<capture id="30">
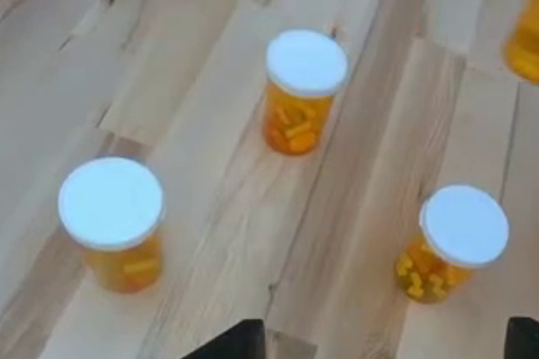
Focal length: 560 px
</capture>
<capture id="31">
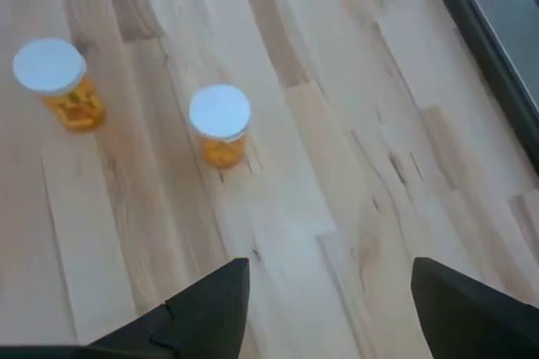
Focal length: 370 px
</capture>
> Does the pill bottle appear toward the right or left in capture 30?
right
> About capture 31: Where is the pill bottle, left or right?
left
